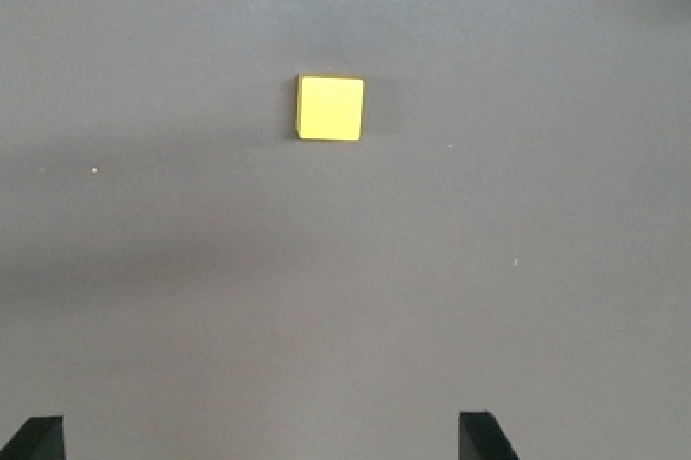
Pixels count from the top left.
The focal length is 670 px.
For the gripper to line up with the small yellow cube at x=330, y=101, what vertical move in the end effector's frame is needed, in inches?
3.2 inches up in the tool frame.
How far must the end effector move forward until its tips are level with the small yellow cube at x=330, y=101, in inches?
Around 15.3 inches to go.
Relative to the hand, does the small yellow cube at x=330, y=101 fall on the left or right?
Right for the small yellow cube at x=330, y=101.
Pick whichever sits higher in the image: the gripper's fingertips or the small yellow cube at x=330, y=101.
In the image, the small yellow cube at x=330, y=101 appears higher than the gripper's fingertips.
